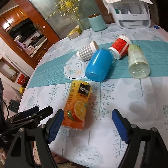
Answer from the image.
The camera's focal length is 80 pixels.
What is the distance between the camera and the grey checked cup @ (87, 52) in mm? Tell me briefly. About 289 mm.
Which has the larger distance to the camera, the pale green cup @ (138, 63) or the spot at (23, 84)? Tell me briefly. The spot at (23, 84).
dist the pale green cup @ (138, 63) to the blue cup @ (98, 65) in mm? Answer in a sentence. I'd say 110 mm.
